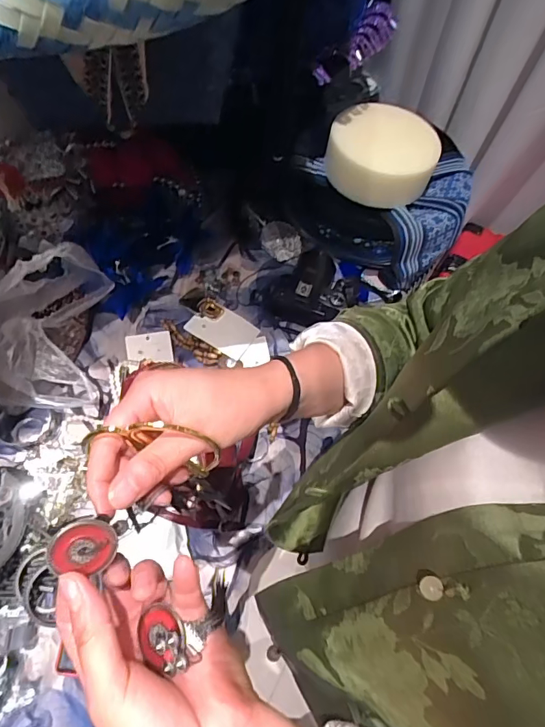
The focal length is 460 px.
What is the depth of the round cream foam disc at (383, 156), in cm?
71.1
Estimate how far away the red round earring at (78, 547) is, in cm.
23.4
